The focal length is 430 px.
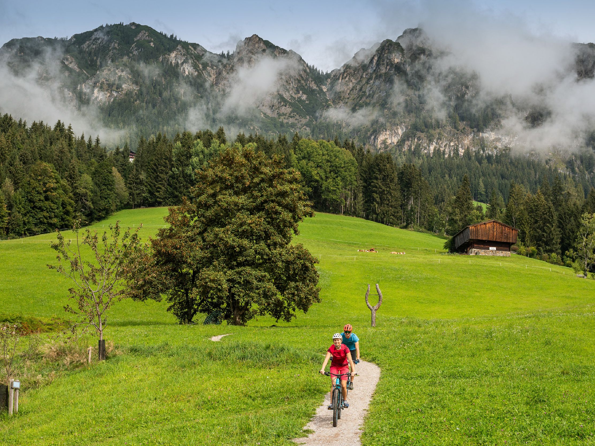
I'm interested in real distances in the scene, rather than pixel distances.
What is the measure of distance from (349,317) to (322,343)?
55.9ft

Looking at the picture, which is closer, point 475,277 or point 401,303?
point 401,303

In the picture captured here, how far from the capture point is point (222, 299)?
115 feet

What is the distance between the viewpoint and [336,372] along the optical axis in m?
13.6

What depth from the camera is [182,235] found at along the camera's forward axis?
35.9 metres

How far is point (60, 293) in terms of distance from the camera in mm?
46986

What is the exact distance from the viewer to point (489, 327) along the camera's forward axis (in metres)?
26.3

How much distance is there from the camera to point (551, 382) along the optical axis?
15283mm

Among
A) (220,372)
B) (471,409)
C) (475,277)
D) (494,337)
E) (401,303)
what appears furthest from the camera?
(475,277)

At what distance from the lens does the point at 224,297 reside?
3269 cm

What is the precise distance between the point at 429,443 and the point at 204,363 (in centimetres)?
1215

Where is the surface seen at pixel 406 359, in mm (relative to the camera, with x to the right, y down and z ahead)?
(5201, 6518, 20767)

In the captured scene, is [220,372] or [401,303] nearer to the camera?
[220,372]

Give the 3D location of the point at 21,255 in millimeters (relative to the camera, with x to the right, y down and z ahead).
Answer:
(-38496, 4563, 59385)

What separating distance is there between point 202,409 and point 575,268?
76232mm

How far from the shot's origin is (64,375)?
20072mm

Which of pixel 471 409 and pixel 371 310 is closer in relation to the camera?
pixel 471 409

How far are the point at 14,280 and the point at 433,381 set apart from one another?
5008 cm

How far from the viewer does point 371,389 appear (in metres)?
16.6

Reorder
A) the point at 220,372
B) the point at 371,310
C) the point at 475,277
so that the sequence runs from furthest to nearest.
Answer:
the point at 475,277
the point at 371,310
the point at 220,372

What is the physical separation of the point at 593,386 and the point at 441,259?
59699 millimetres

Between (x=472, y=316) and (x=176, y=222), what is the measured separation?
29.5 meters

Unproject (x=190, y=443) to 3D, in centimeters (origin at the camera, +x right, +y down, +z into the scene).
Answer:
(-297, 615, 1196)
